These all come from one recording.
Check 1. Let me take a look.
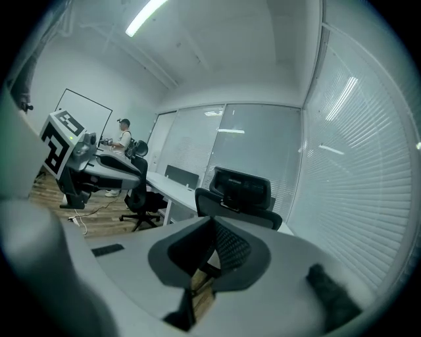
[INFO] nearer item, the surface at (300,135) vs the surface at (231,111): surface at (300,135)
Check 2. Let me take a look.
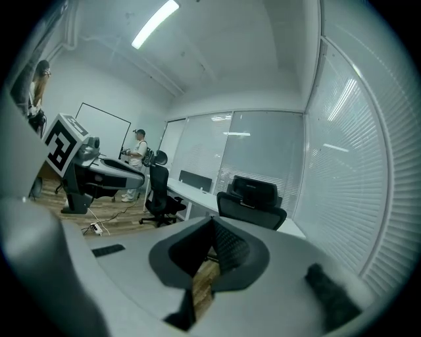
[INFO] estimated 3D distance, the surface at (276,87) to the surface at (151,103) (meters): 3.29
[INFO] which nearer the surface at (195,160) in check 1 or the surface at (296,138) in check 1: surface at (296,138) in check 1
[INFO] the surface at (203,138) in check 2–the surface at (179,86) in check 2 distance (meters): 2.35
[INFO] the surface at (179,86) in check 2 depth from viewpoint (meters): 2.66
